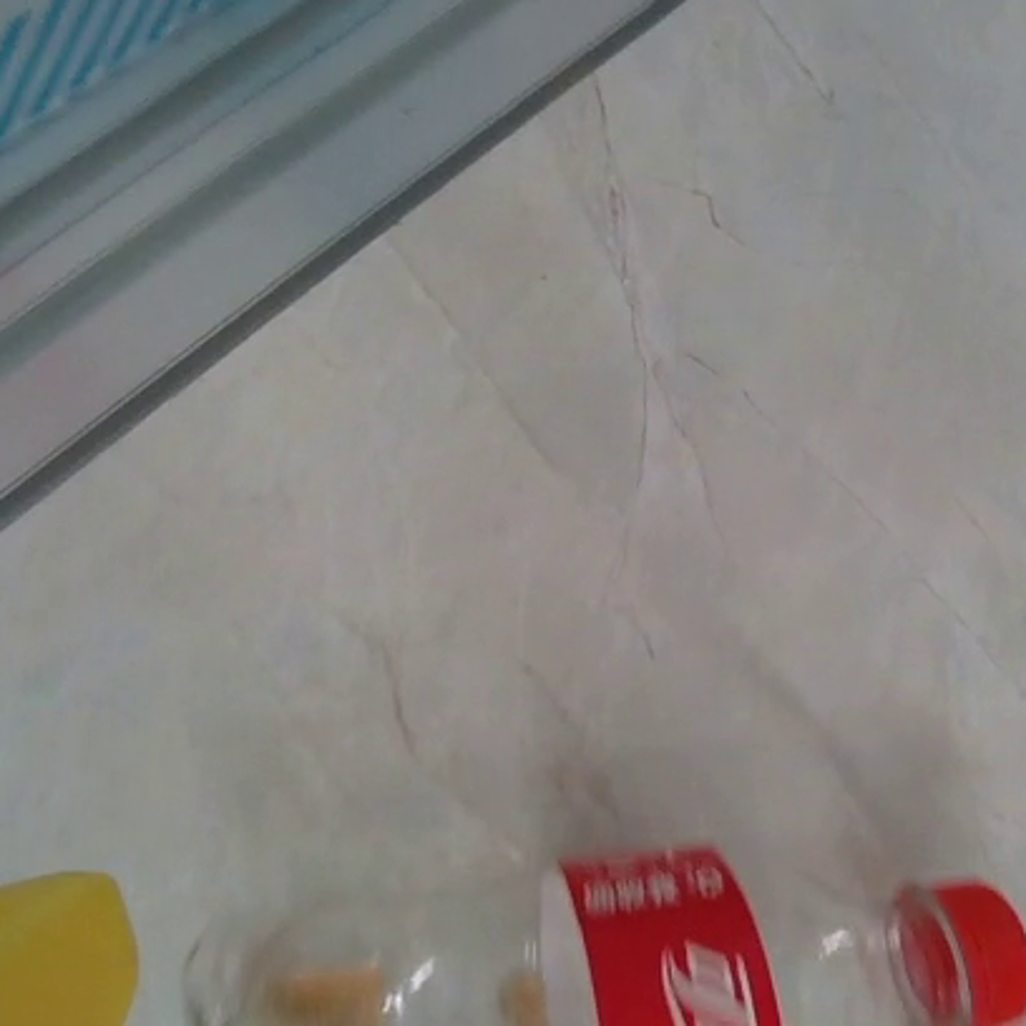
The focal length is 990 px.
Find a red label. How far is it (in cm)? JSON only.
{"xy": [690, 1019], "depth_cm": 16.1}
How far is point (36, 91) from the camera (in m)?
0.24
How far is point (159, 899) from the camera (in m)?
0.20
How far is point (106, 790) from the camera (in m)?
0.20
